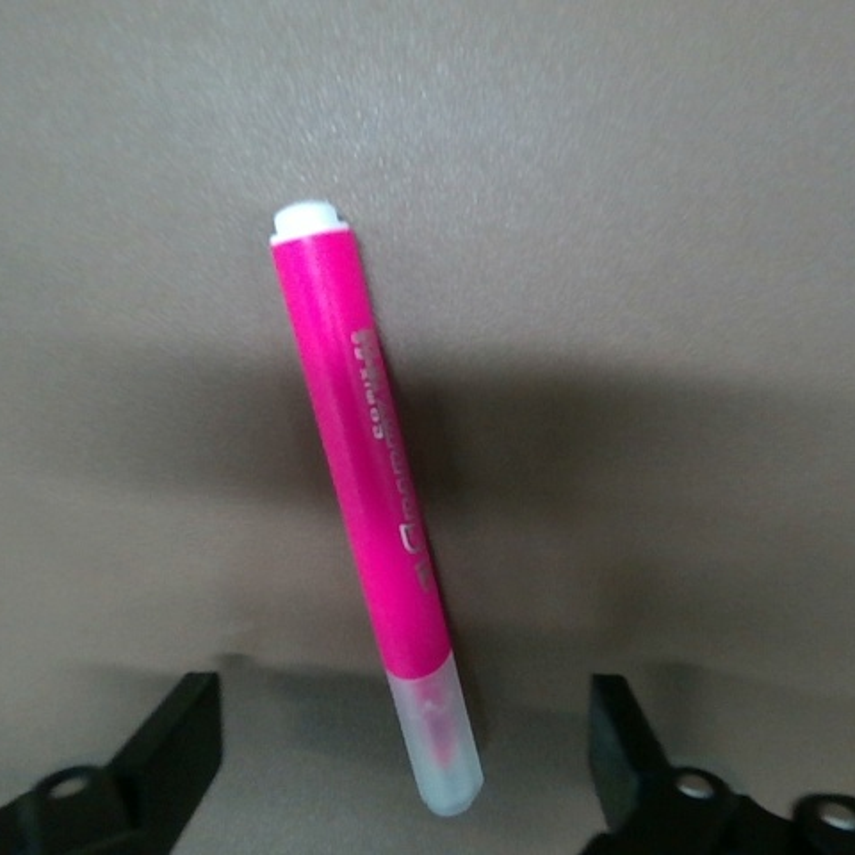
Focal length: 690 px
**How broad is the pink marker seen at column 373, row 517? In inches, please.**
0.6 in

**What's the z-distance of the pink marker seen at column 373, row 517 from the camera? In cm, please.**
13.9 cm

